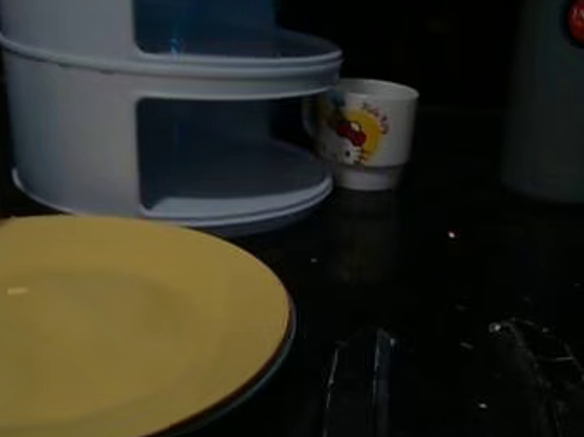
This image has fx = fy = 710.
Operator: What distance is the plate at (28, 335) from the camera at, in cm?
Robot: 33.3 cm
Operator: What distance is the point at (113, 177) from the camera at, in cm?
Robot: 45.9 cm
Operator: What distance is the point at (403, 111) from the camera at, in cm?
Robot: 57.6 cm
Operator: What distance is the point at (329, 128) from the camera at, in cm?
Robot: 58.8 cm
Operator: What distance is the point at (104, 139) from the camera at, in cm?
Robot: 45.1 cm
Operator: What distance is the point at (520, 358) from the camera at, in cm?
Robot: 9.1 cm
